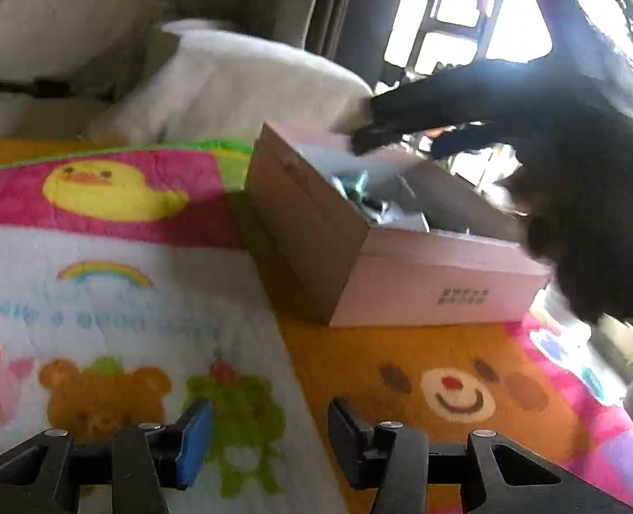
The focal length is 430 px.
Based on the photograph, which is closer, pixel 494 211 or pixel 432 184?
pixel 494 211

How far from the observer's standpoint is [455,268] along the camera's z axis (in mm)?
260

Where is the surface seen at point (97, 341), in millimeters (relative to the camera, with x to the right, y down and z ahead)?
(-101, 38, 176)

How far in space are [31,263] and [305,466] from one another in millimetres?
185

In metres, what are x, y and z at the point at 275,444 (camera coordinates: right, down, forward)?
(-0.016, 0.077, 0.164)

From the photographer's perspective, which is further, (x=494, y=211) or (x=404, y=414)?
(x=494, y=211)

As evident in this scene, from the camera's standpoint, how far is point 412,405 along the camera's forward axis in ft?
0.693

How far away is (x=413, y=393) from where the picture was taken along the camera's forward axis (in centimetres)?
21.9

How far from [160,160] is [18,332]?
273mm

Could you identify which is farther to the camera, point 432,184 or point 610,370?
point 610,370

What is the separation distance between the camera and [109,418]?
0.145 metres

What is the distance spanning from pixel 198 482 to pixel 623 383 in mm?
2034

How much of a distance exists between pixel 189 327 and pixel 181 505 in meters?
0.099

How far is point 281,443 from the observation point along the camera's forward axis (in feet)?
0.545

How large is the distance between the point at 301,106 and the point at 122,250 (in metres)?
0.321

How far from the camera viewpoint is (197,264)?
260 mm

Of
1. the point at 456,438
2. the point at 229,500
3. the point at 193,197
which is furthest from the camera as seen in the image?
the point at 193,197

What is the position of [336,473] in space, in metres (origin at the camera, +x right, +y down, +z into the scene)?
(0.010, 0.089, 0.160)

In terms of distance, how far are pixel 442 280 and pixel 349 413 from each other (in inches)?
6.34

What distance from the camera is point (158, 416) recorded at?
0.510ft

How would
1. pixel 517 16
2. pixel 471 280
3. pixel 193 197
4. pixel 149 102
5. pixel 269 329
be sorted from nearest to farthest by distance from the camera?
pixel 269 329 < pixel 471 280 < pixel 193 197 < pixel 149 102 < pixel 517 16

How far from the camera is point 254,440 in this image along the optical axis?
16.2 centimetres

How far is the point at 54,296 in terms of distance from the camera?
0.189 metres
